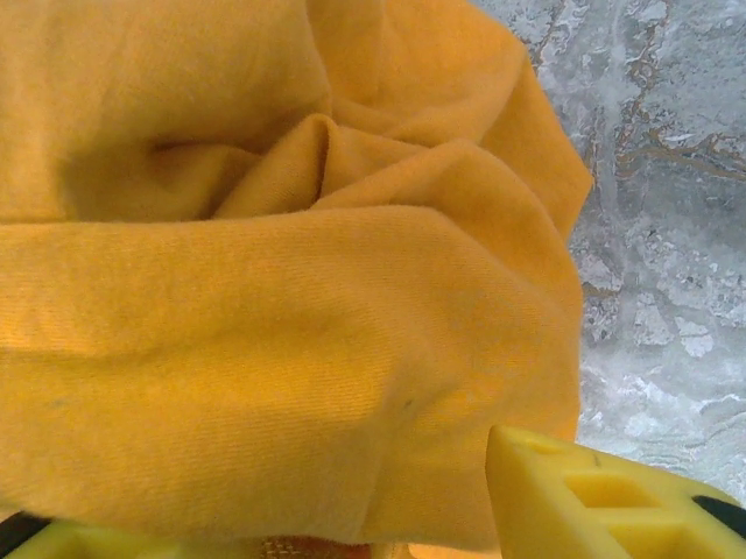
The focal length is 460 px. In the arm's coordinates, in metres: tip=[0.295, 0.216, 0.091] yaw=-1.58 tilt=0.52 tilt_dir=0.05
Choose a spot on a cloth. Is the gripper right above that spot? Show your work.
Cloth: at (288, 276)
Where the gripper would land: (379, 452)
Offset right in the image ≈ -0.013 m
Offset up in the image ≈ 0.034 m
Image right, in the arm's axes = (cos(yaw), sin(yaw)) = (cos(-1.58), sin(-1.58)) = (-0.009, -1.000)
Image up, in the arm's axes = (-sin(yaw), cos(yaw)) = (1.000, -0.009)
Move = offset right × image right + offset up × image up = -0.013 × (-0.009, -1.000) + 0.034 × (1.000, -0.009) = (0.034, 0.013) m
Goal = tip + move = (0.295, 0.216) + (0.034, 0.013) = (0.329, 0.229) m
Length of the move = √(0.034² + 0.013²) = 0.036 m
Lined up (within 0.02 m)? 0.036 ≥ 0.02, so no
